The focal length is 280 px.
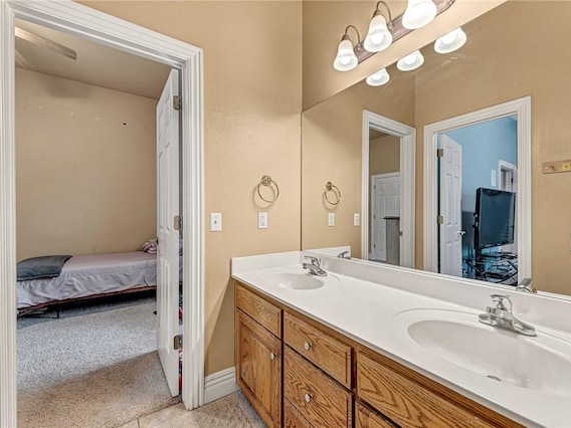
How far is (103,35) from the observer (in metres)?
1.41

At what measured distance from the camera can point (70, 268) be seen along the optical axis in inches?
128

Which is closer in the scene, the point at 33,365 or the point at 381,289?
the point at 381,289

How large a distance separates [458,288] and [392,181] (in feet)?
2.12

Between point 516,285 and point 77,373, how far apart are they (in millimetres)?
2728

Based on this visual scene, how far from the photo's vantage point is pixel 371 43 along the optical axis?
1.47m

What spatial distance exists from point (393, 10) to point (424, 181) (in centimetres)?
93

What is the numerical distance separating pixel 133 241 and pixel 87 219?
69cm

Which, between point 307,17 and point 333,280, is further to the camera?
point 307,17

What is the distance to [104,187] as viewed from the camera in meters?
4.39

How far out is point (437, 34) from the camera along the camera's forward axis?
1261 millimetres

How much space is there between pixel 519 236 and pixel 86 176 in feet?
16.7

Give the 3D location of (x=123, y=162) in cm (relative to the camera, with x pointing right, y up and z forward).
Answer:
(-256, 82, 452)

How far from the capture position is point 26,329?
2.83 m

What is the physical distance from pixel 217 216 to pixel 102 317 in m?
2.37

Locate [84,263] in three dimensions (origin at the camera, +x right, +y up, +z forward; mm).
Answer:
(-2416, -602, 3474)

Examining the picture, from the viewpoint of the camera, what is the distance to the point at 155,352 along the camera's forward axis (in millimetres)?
2355

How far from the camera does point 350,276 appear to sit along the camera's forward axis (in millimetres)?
1670

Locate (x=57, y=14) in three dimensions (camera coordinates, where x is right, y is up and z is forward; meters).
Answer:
(-1.02, 0.90, 1.30)

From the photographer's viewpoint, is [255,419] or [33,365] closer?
[255,419]

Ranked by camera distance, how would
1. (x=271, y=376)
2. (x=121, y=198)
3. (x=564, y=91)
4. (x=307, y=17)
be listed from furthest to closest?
(x=121, y=198), (x=307, y=17), (x=271, y=376), (x=564, y=91)

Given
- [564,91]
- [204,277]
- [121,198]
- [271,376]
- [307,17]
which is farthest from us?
[121,198]

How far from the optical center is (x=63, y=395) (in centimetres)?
183
